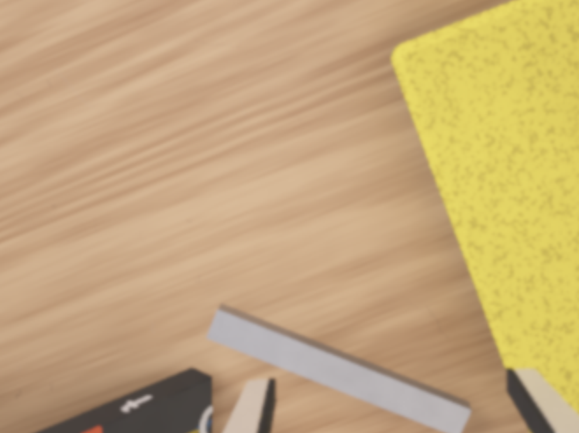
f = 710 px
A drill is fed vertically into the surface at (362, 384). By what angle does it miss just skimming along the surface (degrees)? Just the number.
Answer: 90
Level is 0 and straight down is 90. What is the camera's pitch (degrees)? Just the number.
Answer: 75
